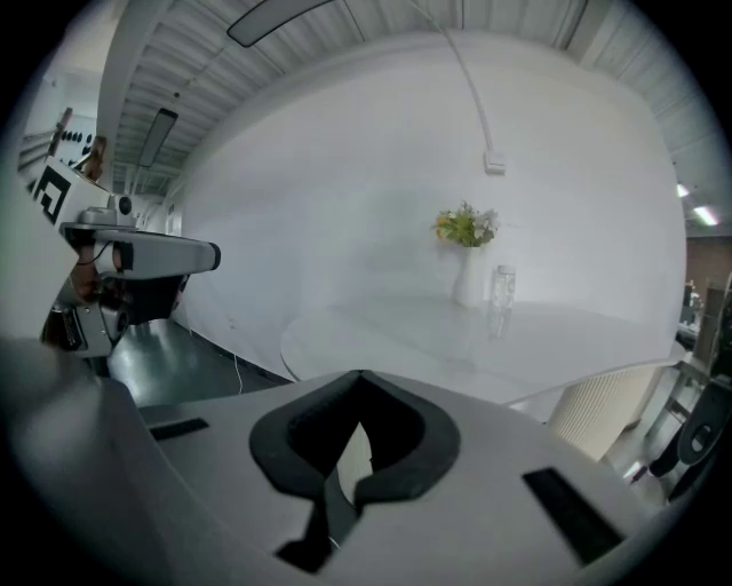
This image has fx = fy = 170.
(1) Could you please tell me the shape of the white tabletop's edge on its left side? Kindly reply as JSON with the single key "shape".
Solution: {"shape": "rounded"}
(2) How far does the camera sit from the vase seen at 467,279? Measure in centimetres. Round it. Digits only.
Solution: 55
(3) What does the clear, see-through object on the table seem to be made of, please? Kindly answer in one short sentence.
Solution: It seems to be made of clear glass or plastic.
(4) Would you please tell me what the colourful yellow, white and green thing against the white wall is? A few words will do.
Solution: A bunch of flowers
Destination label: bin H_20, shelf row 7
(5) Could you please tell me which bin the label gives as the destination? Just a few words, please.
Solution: Bin H_20
